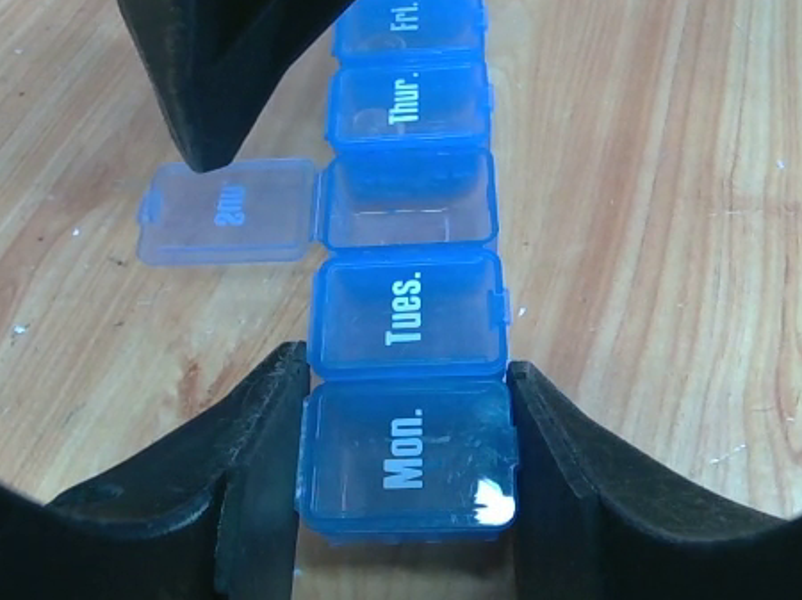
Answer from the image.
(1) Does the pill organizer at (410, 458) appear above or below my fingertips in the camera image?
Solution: below
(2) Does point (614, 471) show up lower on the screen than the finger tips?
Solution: yes
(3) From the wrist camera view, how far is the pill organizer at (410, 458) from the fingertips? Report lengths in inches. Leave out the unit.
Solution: 1.1
